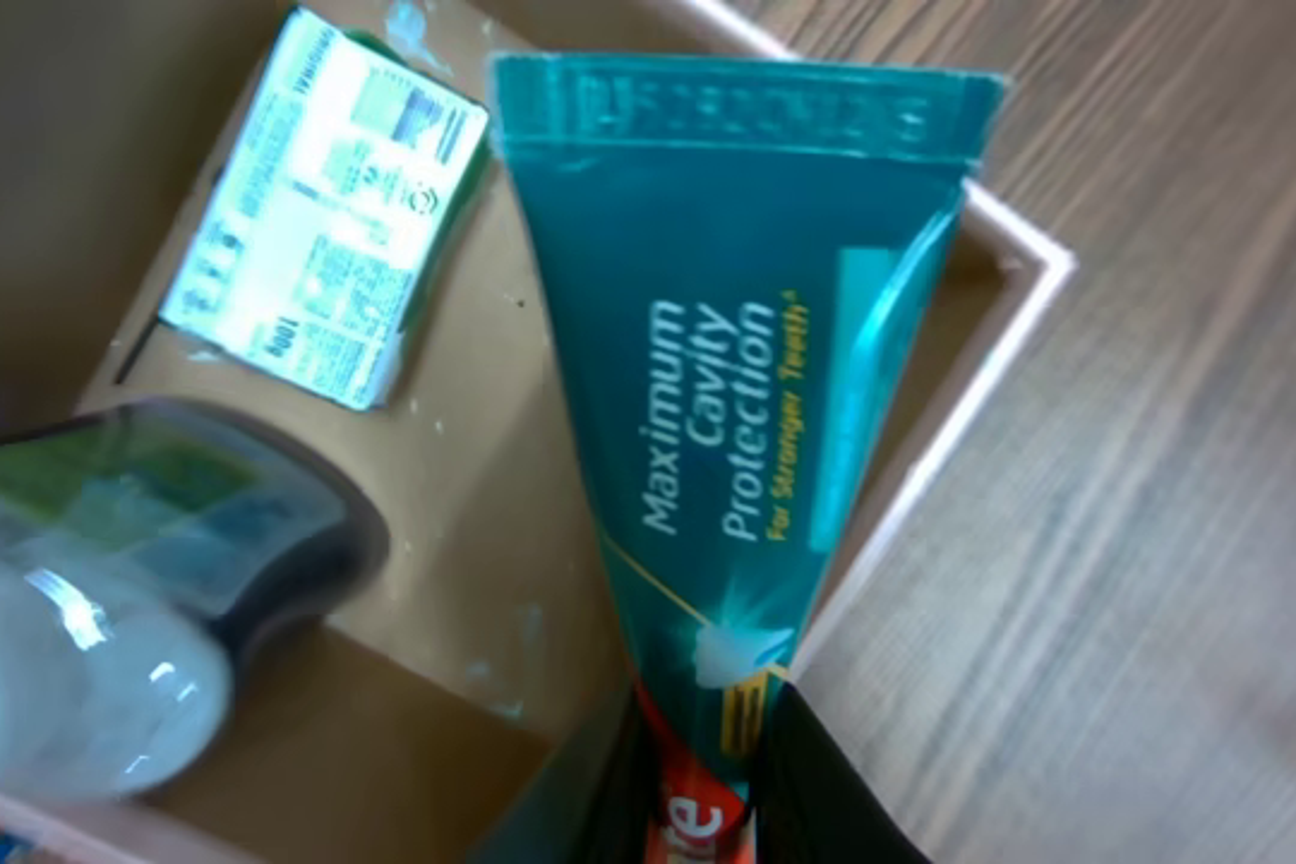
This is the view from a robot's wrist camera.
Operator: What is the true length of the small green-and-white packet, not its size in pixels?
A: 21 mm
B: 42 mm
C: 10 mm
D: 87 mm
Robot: D
